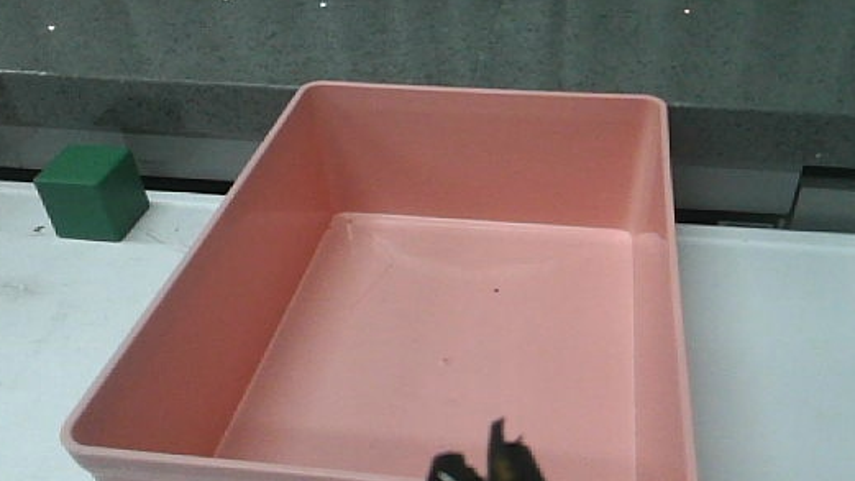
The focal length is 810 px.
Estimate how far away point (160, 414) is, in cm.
37.7
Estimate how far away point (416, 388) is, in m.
0.464
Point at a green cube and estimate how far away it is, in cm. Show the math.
Pixel: (89, 187)
Opposite edges: (76, 145), (107, 240)
Size in pixels = √((107 - 76)² + (240 - 145)²) = 100 px
Real size ≈ 7.2 cm
Depth = focal length · real size / size in pixels = 810 · 7.2 / 100 = 58.3 cm
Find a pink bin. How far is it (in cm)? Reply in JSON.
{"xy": [429, 265], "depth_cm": 55.0}
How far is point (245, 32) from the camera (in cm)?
63.0
